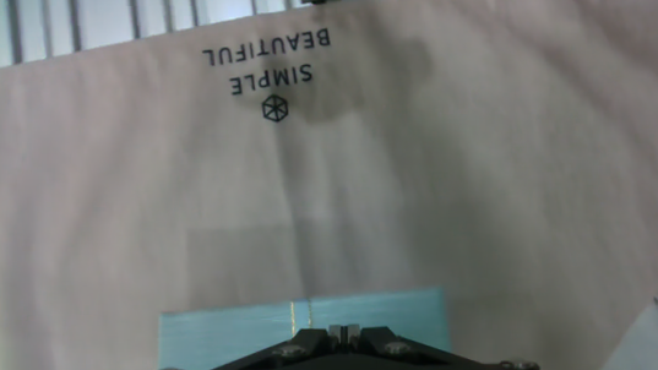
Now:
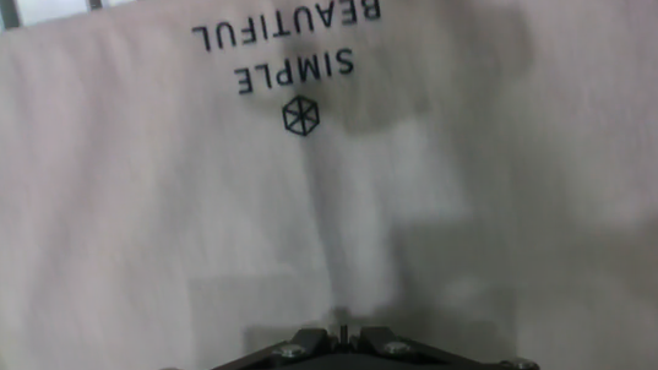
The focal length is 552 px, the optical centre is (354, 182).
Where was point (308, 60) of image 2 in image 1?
[280, 72]
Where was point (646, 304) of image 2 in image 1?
[533, 248]
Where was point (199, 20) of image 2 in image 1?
[207, 45]
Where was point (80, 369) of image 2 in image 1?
[95, 306]
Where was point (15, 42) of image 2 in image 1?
[81, 61]
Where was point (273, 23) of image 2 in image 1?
[258, 47]
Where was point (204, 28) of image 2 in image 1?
[210, 51]
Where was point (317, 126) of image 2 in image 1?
[286, 116]
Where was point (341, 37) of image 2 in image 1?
[303, 56]
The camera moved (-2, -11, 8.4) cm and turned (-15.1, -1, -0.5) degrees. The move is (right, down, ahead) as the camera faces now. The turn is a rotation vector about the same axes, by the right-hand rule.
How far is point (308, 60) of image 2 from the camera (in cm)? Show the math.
Match in image 1: (280, 72)
Lens distortion: small
With the camera's turn undone = (280, 72) rotated by (15.1, 1, 0.5) degrees = (285, -92)
Shift in y = -92 - 60 = -152 px
Pixels from centre = -92 - 182 = -274 px
Depth = (focal length · move down - pixels from centre · move ahead) / shift = (552 · (-11) - (-274) · 8.4) / (-152) = (-6072 - (-2301.6)) / (-152) = -3770.4 / (-152) = 24.8 cm
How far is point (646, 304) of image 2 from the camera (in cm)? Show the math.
Match in image 1: (533, 248)
Lens distortion: small
With the camera's turn undone = (533, 248) rotated by (15.1, 1, 0.5) degrees = (544, 103)
Shift in y = 103 - 304 = -201 px
Pixels from centre = 103 - 182 = -79 px
Depth = (focal length · move down - pixels from centre · move ahead) / shift = (552 · (-11) - (-79) · 8.4) / (-201) = (-6072 - (-663.6)) / (-201) = -5408.4 / (-201) = 26.9 cm
